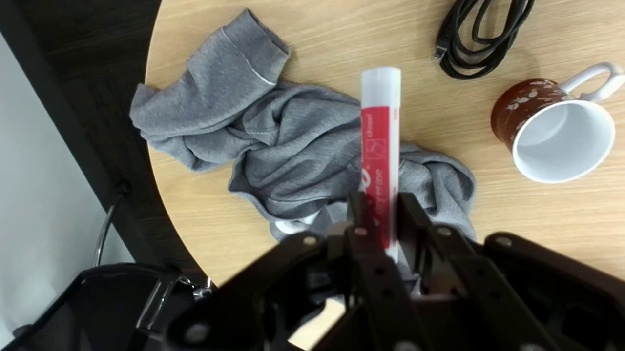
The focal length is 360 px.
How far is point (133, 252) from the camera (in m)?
1.598
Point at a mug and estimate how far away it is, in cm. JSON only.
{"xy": [527, 104], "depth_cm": 38.4}
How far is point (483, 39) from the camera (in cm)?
38.0
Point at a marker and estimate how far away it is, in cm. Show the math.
Pixel: (380, 136)
Edges: (361, 164), (399, 165)
Span in pixels = √((399 - 361)² + (165 - 164)²) = 38 px
Real span ≈ 1.7 cm
Depth = focal length × real span / span in pixels = 360 × 1.7 / 38 = 16.1 cm
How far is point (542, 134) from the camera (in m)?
0.442
